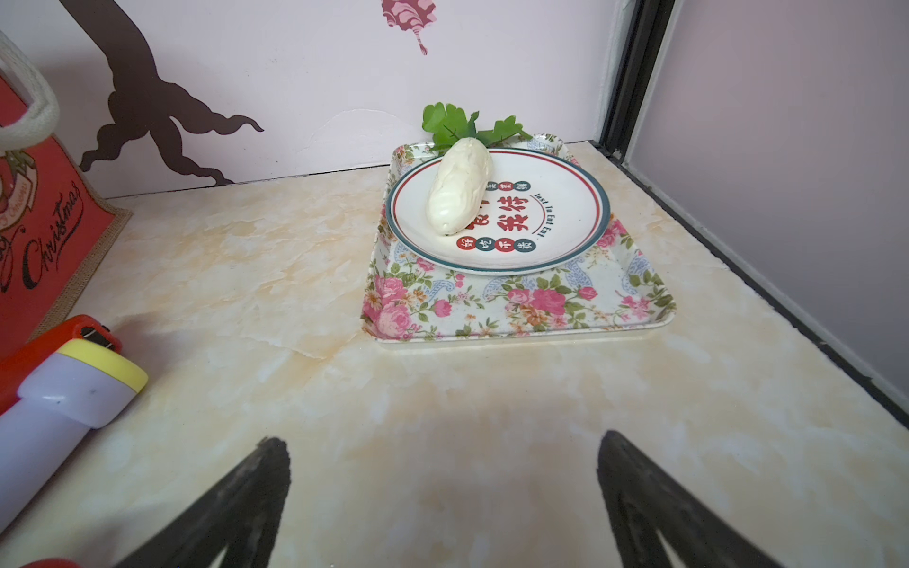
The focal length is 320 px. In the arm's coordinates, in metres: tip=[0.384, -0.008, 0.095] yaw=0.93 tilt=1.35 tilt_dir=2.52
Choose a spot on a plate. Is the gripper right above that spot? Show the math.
Plate: at (555, 221)
Spot straight below the gripper: (457, 539)
Gap right in the picture ≈ 0.096 m
Gap up in the picture ≈ 0.215 m
Picture right, in the arm's axes = (cos(yaw), sin(yaw)) = (cos(0.93), sin(0.93)) = (0.598, 0.802)
Picture up, in the arm's axes = (-sin(yaw), cos(yaw)) = (-0.802, 0.598)
Move = gap right · picture right + gap up · picture up = 0.096 · (0.598, 0.802) + 0.215 · (-0.802, 0.598) = (-0.115, 0.206) m
Target = tip + move = (0.384, -0.008) + (-0.115, 0.206) = (0.269, 0.198) m
Length of the move = √((-0.115)² + 0.206²) = 0.236 m
Lined up (within 0.02 m)? 0.236 ≥ 0.02, so no
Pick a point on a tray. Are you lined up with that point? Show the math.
Tray: at (517, 299)
Spot straight below the gripper: (457, 539)
Gap right in the picture ≈ 0.049 m
Gap up in the picture ≈ 0.136 m
Picture right, in the arm's axes = (cos(yaw), sin(yaw)) = (cos(0.93), sin(0.93)) = (0.598, 0.802)
Picture up, in the arm's axes = (-sin(yaw), cos(yaw)) = (-0.802, 0.598)
Move = gap right · picture right + gap up · picture up = 0.049 · (0.598, 0.802) + 0.136 · (-0.802, 0.598) = (-0.080, 0.121) m
Target = tip + move = (0.384, -0.008) + (-0.080, 0.121) = (0.304, 0.113) m
Length of the move = √((-0.080)² + 0.121²) = 0.145 m
Lined up (within 0.02 m)? 0.145 ≥ 0.02, so no
